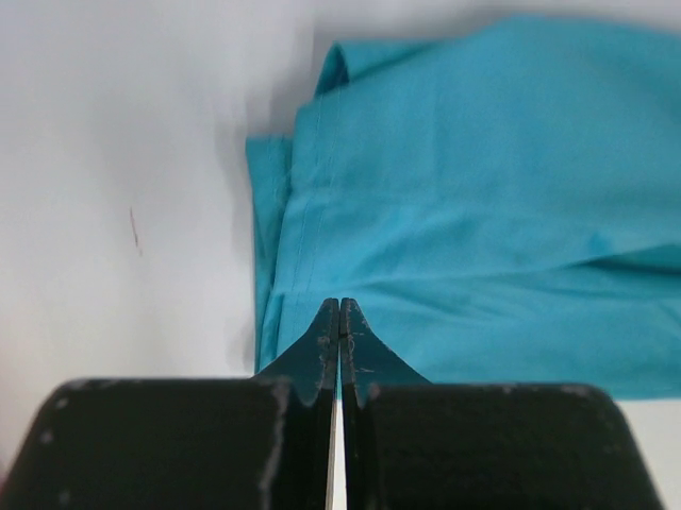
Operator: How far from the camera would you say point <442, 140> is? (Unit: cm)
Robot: 19.2
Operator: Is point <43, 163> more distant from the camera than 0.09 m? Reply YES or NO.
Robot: YES
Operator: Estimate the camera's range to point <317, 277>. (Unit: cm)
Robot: 21.8
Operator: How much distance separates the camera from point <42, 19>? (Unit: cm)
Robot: 17.0
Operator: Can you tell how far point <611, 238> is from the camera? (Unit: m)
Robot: 0.217
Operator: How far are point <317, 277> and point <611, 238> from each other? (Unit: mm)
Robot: 156
